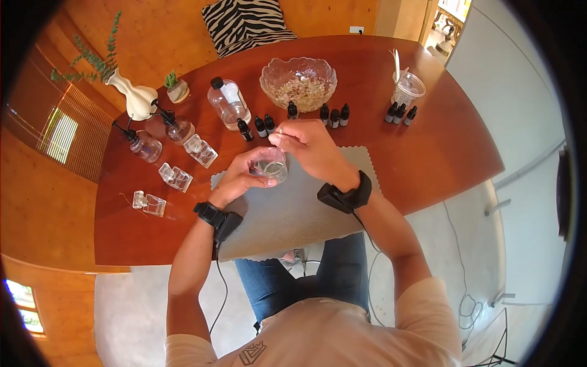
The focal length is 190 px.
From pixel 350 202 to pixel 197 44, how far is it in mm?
2175

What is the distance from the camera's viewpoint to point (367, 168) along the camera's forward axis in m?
0.393

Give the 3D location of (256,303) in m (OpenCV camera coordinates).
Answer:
(-0.086, 0.360, 0.533)

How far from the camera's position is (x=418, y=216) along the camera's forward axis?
111.0cm

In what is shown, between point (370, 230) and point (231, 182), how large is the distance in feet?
0.901

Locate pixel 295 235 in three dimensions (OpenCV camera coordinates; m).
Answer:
(0.025, 0.086, 0.381)

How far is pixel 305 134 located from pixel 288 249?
0.252 m

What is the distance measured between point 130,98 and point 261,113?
51.1cm

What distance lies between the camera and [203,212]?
341 mm

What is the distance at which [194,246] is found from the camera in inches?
13.11

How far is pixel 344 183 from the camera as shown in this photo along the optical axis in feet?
0.888

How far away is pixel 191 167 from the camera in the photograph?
46.5 cm

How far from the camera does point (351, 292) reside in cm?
48.4

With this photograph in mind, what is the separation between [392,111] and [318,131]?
0.937 feet

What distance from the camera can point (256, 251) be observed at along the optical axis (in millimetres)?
387

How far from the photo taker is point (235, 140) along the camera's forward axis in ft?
1.549

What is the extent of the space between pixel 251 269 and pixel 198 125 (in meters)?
0.481

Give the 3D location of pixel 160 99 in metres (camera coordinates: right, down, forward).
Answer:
(-0.476, -0.361, 0.548)
